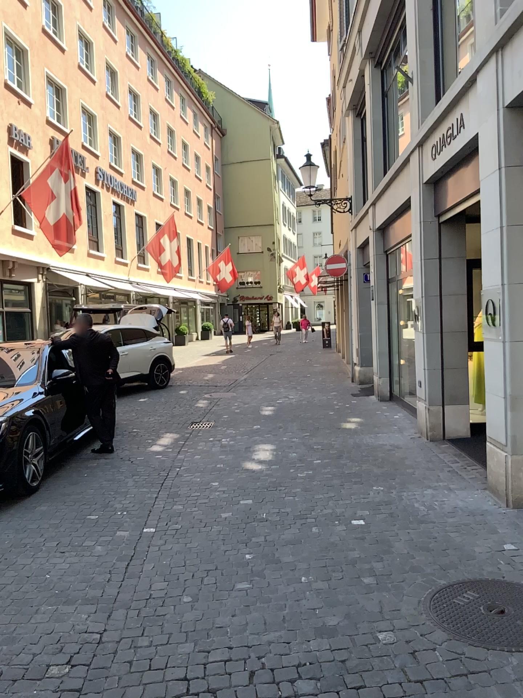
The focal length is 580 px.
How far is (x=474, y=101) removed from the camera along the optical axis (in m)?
4.99

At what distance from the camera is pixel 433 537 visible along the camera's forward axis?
13.3ft

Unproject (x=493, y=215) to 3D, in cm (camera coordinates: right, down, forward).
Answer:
(182, -104, 461)

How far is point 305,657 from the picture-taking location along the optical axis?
274cm

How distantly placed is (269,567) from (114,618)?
101 centimetres

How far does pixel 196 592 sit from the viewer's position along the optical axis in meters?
3.45

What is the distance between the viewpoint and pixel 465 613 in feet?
9.92

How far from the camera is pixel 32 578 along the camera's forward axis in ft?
12.2

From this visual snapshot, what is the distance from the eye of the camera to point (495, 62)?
455 cm

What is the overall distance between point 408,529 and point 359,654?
5.29 feet

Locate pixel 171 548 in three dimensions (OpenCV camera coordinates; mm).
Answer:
(-648, 1430, 4148)

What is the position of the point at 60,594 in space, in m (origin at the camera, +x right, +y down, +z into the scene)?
(-1.22, 1.48, 3.49)

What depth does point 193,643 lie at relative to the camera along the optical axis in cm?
291

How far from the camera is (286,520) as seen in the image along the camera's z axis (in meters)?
4.54
